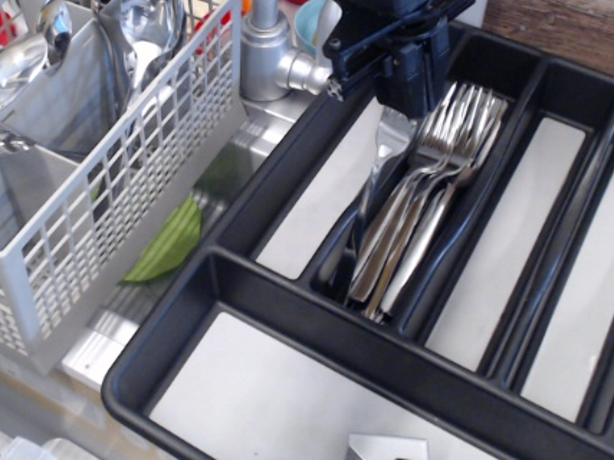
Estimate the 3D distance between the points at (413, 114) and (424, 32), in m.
0.04
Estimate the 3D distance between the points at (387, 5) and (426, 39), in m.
0.03
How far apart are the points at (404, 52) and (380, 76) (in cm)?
3.6
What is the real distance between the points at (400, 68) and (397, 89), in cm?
1.5
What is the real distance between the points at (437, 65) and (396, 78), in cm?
2.9
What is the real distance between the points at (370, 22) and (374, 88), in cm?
5.1
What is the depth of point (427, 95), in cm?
45.8
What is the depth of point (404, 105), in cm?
44.0
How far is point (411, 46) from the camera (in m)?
0.42
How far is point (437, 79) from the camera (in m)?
0.45
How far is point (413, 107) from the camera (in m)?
0.44
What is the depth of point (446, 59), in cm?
44.5
